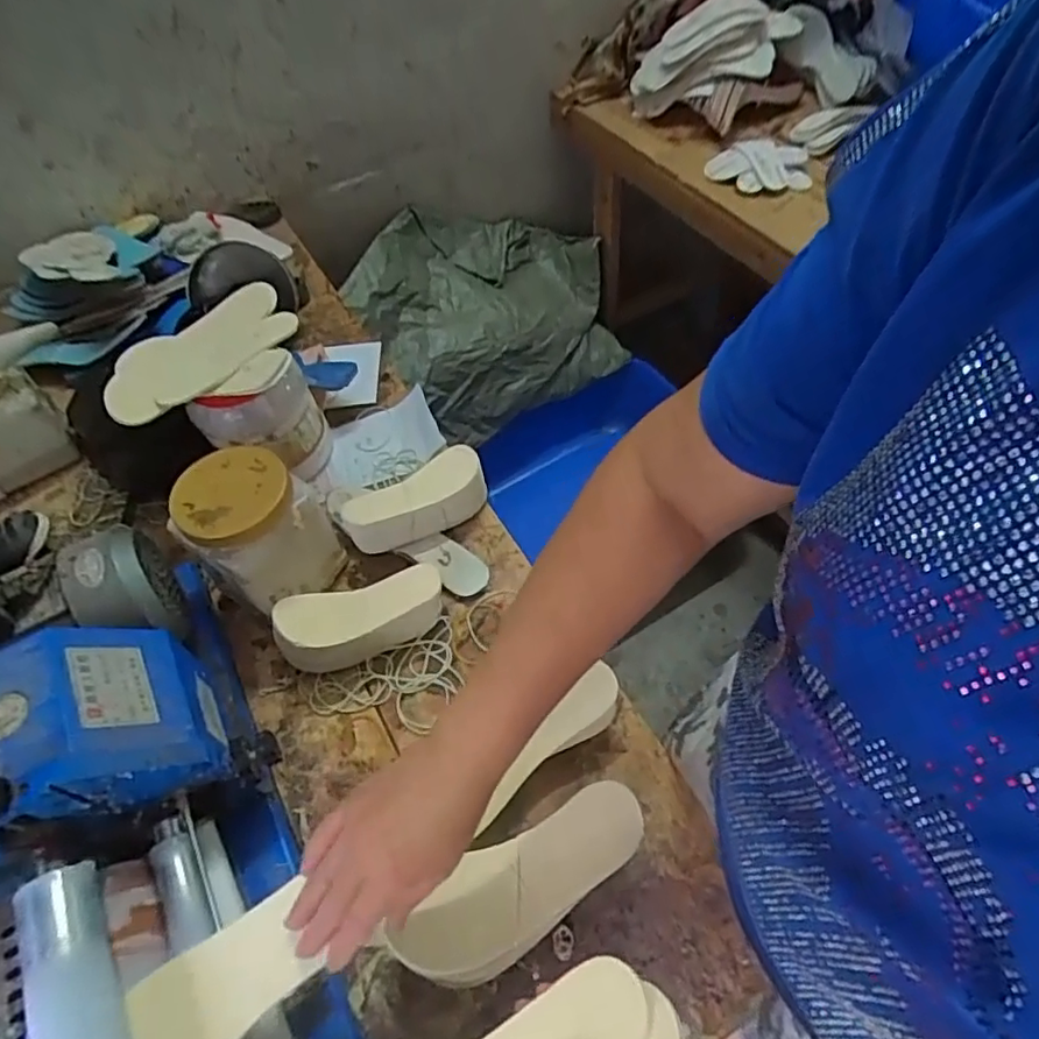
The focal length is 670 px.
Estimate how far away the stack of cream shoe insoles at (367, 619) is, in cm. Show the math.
Edges: (276, 643), (441, 601)
True size ≈ 18.5 cm
Size in pixels = √((441 − 276)² + (643 − 601)²) = 170 px
Distance = focal length × true size / size in pixels = 670 × 18.5 / 170 = 72.9 cm
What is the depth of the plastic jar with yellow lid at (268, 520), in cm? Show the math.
Edges: (196, 461), (324, 591)
True size ≈ 20.2 cm
Size in pixels = √((324 − 196)² + (591 − 461)²) = 182 px
Distance = focal length × true size / size in pixels = 670 × 20.2 / 182 = 74.4 cm
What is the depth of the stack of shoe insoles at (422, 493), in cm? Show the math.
Edges: (349, 537), (482, 468)
True size ≈ 18.0 cm
Size in pixels = √((482 − 349)² + (537 − 468)²) = 150 px
Distance = focal length × true size / size in pixels = 670 × 18.0 / 150 = 80.4 cm
